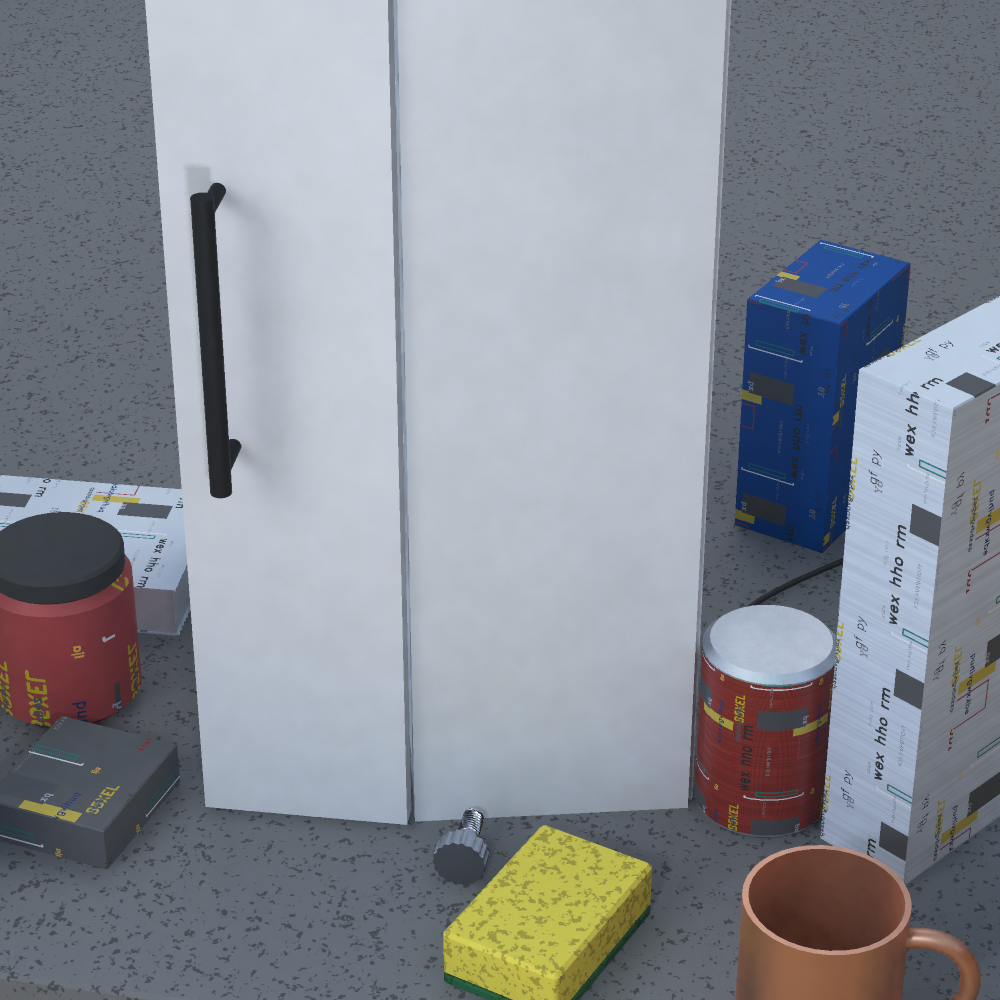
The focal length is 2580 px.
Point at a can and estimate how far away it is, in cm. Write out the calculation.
Location: (764, 720)
Endpoints: (753, 836), (772, 605)
Size in the image = √((772 - 753)² + (836 - 605)²) = 232 px
True size ≈ 12.7 cm
Distance from the camera = focal length · true size / size in the image = 2580 · 12.7 / 232 = 141.2 cm
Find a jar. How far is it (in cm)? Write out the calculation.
Location: (66, 620)
Endpoints: (71, 512), (71, 717)
Size in the image = 717 - 512 = 205 px
True size ≈ 12.0 cm
Distance from the camera = focal length · true size / size in the image = 2580 · 12.0 / 205 = 151.0 cm
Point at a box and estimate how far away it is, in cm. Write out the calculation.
Location: (811, 387)
Endpoints: (769, 535), (844, 246)
Size in the image = √((844 - 769)² + (535 - 246)²) = 299 px
True size ≈ 19.3 cm
Distance from the camera = focal length · true size / size in the image = 2580 · 19.3 / 299 = 166.5 cm
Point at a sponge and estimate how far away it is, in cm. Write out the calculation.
Location: (548, 920)
Endpoints: (493, 878), (603, 969)
Size in the image = √((603 - 493)² + (969 - 878)²) = 143 px
True size ≈ 7.3 cm
Distance from the camera = focal length · true size / size in the image = 2580 · 7.3 / 143 = 131.7 cm
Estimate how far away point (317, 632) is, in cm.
136.4
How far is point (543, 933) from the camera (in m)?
1.299
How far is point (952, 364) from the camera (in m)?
1.267
